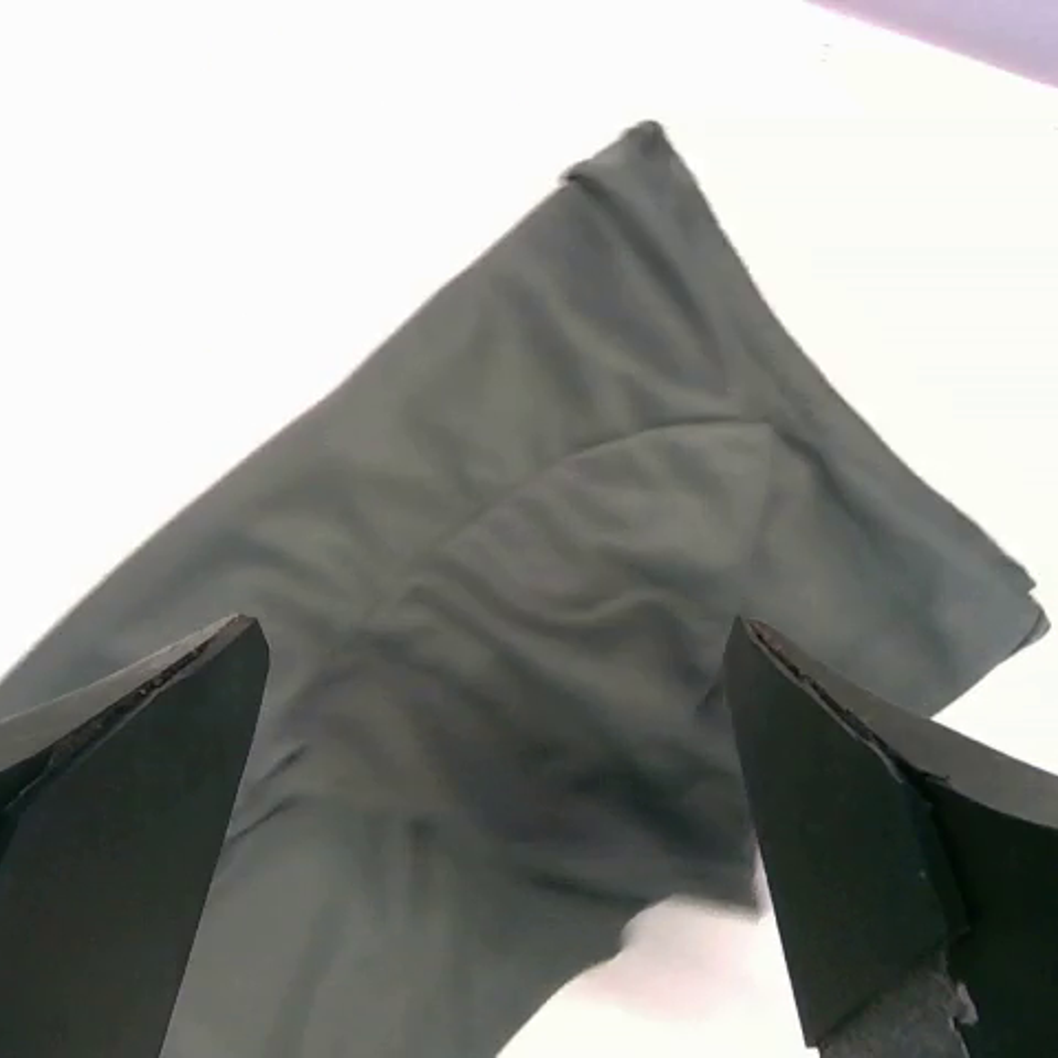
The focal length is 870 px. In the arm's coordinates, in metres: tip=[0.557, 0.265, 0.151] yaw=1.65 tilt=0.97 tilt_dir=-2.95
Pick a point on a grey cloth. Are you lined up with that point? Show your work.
Grey cloth: pixel (497, 556)
Going straight down, the gripper lands at: (578, 622)
Offset right in the picture: about -0.026 m
Offset up in the picture: about 0.021 m
Picture right, in the arm's axes = (cos(yaw), sin(yaw)) = (cos(1.65), sin(1.65)) = (-0.079, 0.997)
Picture up, in the arm's axes = (-sin(yaw), cos(yaw)) = (-0.997, -0.079)
Move = offset right * picture right + offset up * picture up = -0.026 * (-0.079, 0.997) + 0.021 * (-0.997, -0.079) = (-0.019, -0.028) m
Target = tip + move = (0.557, 0.265) + (-0.019, -0.028) = (0.538, 0.237) m
Length of the move = sqrt((-0.019)^2 + (-0.028)^2) = 0.034 m
Lined up (within 0.02 m)? 0.034 >= 0.02, so no
